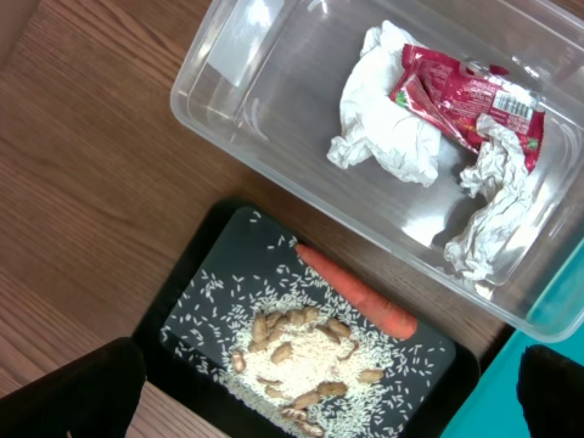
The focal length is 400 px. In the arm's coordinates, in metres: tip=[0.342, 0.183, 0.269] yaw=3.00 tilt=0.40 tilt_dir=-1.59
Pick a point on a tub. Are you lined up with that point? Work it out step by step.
Tub: at (205, 73)
Spot straight below the gripper: (346, 240)
Gap right in the picture ~ -0.101 m
Gap up in the picture ~ 0.126 m
Picture right, in the arm's axes = (cos(yaw), sin(yaw)) = (cos(3.00), sin(3.00)) = (-0.990, 0.141)
Picture up, in the arm's axes = (-sin(yaw), cos(yaw)) = (-0.141, -0.990)
Move = gap right * picture right + gap up * picture up = -0.101 * (-0.990, 0.141) + 0.126 * (-0.141, -0.990) = (0.082, -0.139) m
New position = tip + move = (0.342, 0.183) + (0.082, -0.139) = (0.424, 0.044) m
Length of the move = sqrt(0.082**2 + (-0.139)**2) = 0.161 m
Lined up (within 0.02 m)? 0.161 >= 0.02, so no
